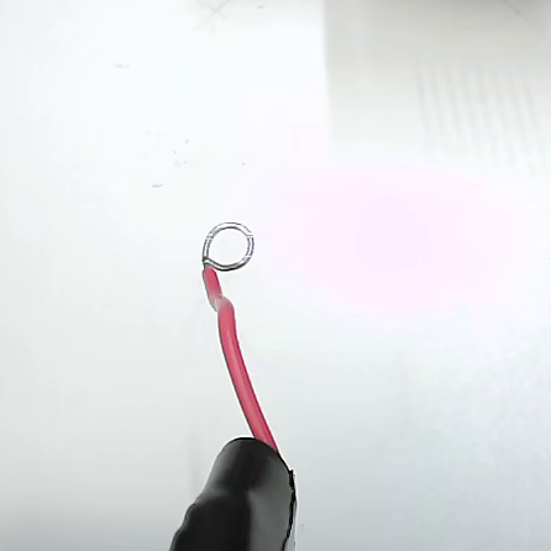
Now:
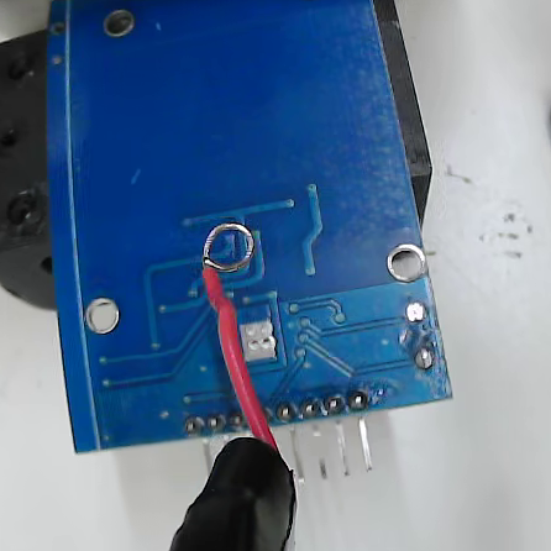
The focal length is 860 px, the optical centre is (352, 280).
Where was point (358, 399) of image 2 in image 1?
out of view
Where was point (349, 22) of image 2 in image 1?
out of view
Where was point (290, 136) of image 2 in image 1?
out of view
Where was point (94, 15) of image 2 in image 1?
out of view
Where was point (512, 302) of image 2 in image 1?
out of view
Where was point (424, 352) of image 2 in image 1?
out of view
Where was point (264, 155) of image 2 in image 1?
out of view
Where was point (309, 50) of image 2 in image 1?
out of view
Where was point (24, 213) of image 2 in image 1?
out of view
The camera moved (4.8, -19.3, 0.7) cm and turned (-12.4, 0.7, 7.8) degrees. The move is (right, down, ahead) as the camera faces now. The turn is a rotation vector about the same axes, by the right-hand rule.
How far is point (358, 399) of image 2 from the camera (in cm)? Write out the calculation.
Match in image 1: out of view, so can't triangulate
Depth ≈ 18.4 cm
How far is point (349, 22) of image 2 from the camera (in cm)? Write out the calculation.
Match in image 1: out of view, so can't triangulate
Depth ≈ 20.9 cm
